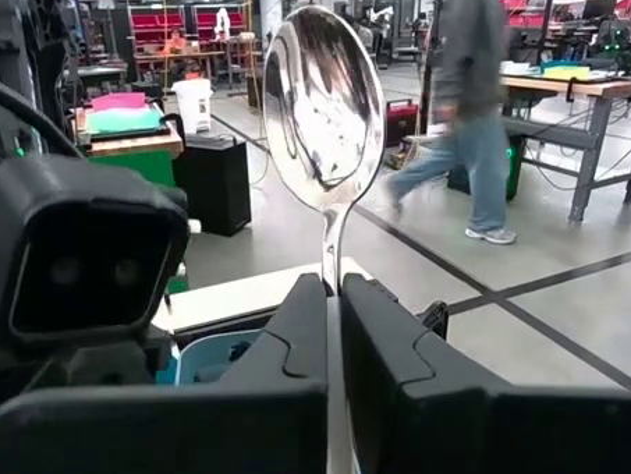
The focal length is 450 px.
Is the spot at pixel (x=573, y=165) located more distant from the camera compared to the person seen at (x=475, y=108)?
Yes
